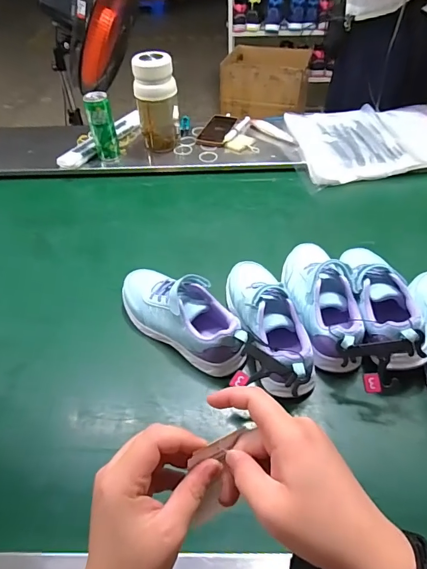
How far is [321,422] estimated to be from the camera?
509 mm

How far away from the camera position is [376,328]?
52.1cm

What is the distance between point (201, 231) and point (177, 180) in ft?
0.647

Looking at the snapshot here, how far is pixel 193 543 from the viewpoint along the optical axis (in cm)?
40.6

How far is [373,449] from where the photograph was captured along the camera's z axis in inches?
18.88

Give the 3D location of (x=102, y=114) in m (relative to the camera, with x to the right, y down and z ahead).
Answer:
(-0.247, -0.381, 0.873)

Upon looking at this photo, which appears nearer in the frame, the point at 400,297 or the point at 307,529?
the point at 307,529

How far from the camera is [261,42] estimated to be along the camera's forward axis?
6.486 feet

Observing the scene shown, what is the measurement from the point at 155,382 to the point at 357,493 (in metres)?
0.380

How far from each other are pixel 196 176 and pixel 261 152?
16.9 cm

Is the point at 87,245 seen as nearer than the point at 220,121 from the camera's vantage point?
Yes

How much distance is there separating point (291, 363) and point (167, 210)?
1.642ft

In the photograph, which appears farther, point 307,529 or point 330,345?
point 330,345

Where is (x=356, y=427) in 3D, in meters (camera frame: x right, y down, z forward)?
(0.182, 0.182, 0.496)

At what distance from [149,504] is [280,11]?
7.261ft

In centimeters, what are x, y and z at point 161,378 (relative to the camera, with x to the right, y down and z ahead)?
(-7.6, 13.8, 57.2)

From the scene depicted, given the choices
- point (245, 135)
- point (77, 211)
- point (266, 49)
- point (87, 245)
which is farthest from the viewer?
point (266, 49)

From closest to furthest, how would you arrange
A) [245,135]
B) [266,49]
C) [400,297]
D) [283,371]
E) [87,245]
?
1. [283,371]
2. [400,297]
3. [87,245]
4. [245,135]
5. [266,49]

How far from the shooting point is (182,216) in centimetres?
84.8

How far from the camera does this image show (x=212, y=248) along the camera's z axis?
76.5 cm

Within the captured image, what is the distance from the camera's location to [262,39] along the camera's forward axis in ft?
6.416

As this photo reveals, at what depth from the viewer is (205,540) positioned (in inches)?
16.05

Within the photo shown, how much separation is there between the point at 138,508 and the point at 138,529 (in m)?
0.011
